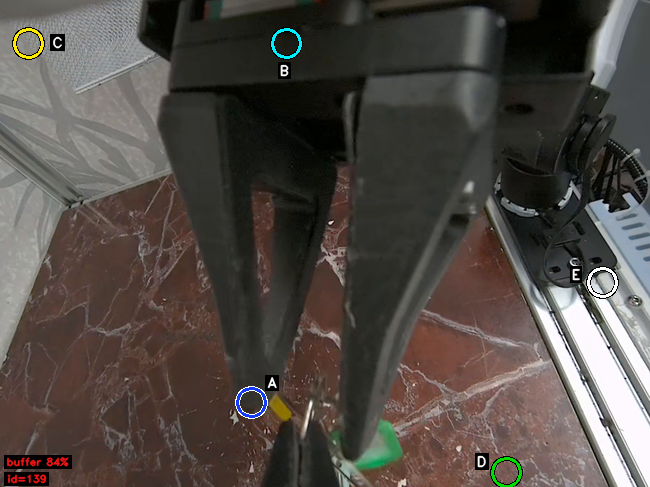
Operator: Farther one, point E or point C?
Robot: point C
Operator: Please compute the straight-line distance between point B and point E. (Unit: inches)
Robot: 15.4
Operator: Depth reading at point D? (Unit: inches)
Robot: 12.1
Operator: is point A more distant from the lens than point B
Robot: yep
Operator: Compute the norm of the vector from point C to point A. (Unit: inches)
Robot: 27.1
